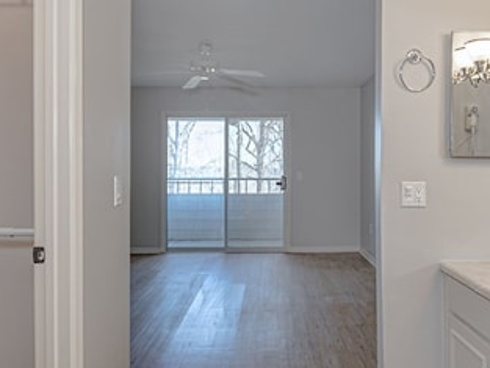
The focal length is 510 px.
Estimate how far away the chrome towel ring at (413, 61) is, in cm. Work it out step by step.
Opposite edges: (415, 48), (415, 93)
True size ≈ 21.3 cm
Apparent size = 93 − 48 = 45 px
Depth = focal length × true size ÷ apparent size = 510 × 21.3 ÷ 45 = 241.4 cm
